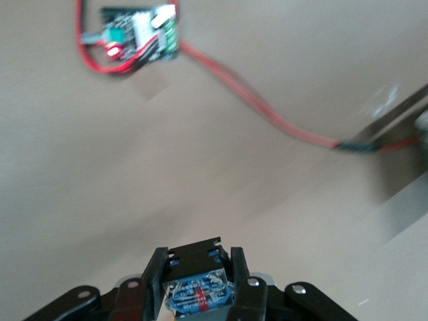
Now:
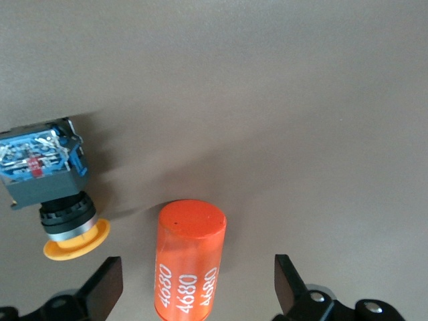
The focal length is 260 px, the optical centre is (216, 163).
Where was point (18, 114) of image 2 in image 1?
out of view
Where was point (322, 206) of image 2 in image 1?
out of view
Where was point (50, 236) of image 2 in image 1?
out of view
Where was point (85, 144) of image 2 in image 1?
out of view
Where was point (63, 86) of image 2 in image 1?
out of view
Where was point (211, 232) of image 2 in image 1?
out of view
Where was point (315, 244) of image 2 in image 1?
out of view
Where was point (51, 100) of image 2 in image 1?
out of view
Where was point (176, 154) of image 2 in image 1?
out of view
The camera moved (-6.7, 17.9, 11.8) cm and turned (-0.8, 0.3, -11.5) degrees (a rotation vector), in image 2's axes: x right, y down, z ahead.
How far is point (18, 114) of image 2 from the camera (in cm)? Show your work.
Same point in image 1: out of view, so can't triangulate
Depth ≈ 14.7 cm
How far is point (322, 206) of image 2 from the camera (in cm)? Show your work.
Same point in image 1: out of view, so can't triangulate
Depth ≈ 22.8 cm
